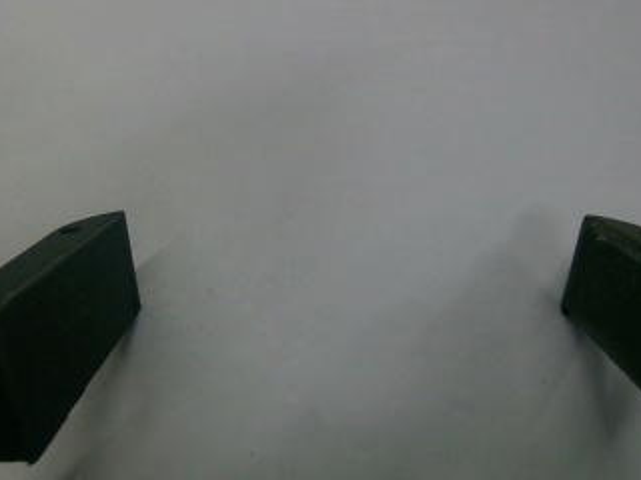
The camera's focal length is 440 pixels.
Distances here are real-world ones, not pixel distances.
The segment joining the spot at pixel (183, 285) and the spot at pixel (601, 299) has a length of 8 cm.
The spot at pixel (449, 219) lies at roughly 11 cm from the camera.
The estimated depth of the spot at pixel (333, 373) from the camera is 9 cm.
